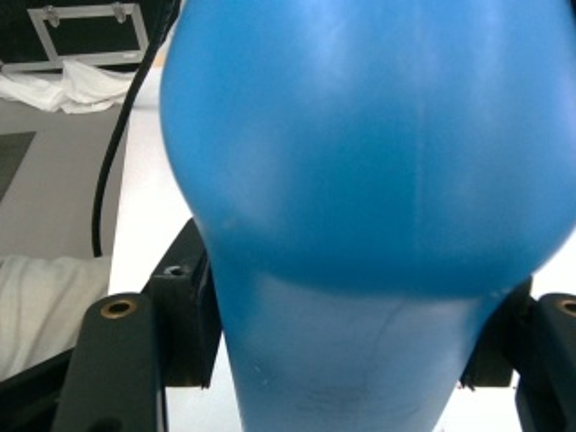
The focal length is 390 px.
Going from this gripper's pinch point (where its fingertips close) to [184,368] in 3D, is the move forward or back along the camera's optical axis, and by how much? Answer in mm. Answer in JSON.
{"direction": "back", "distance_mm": 37}

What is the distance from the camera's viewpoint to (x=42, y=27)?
163.5cm

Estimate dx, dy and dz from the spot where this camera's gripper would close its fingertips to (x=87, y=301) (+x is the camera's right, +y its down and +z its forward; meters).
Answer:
(-0.232, 0.089, 0.322)

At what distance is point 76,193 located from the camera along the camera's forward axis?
132.8cm

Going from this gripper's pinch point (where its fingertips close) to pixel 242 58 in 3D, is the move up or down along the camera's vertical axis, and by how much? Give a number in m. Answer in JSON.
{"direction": "up", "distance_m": 0.024}

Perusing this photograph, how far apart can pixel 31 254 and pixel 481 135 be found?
1356 millimetres

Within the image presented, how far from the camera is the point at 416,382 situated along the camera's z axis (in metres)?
0.068

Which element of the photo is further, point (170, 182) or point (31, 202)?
point (31, 202)

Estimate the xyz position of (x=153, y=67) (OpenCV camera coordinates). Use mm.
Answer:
(-184, -205, 535)

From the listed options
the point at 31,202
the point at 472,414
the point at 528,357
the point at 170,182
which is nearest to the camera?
the point at 528,357

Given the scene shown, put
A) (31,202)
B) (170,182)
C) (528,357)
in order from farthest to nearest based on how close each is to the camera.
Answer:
1. (31,202)
2. (170,182)
3. (528,357)

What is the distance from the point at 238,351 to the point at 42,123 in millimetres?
1907

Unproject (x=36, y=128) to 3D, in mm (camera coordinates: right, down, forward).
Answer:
(-1037, -361, 1599)

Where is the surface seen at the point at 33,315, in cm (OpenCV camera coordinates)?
(-27.2, 10.7, 41.3)

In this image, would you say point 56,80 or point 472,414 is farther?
point 56,80

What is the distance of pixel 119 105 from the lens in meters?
1.733

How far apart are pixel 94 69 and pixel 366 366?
1997 millimetres

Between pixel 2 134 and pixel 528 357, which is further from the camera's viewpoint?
pixel 2 134

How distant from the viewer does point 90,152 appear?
4.894 feet

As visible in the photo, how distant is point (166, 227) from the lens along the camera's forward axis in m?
0.327

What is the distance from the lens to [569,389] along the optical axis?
0.053 metres

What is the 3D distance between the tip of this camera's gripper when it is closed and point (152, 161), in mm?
318

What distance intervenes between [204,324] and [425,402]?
0.150ft

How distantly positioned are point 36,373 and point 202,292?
0.030 metres

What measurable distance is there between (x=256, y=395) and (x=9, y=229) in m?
1.421

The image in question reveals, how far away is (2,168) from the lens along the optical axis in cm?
141.6

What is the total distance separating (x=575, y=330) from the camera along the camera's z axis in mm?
61
